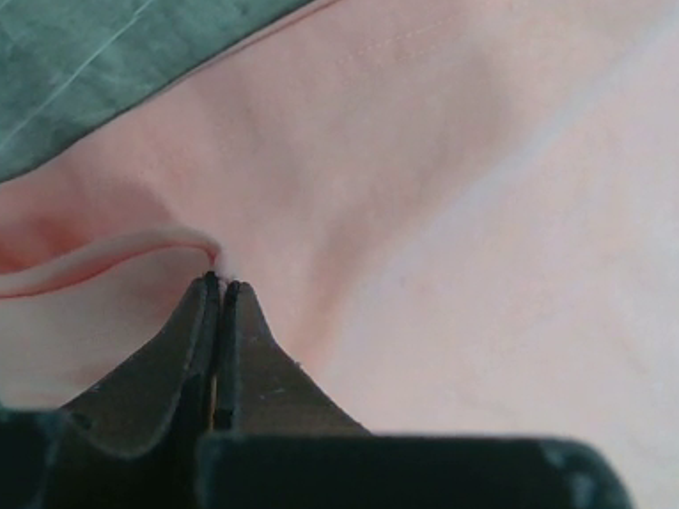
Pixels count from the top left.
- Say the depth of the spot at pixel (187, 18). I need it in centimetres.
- It's about 16.4 cm away.
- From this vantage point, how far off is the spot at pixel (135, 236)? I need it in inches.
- It's roughly 6.9 in from the lens.
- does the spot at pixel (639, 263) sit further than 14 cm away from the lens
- yes
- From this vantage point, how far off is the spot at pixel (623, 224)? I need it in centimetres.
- Close to 30.8 cm.
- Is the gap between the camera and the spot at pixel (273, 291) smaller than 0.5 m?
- yes
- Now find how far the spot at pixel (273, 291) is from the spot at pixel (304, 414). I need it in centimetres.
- Around 13.5 cm.
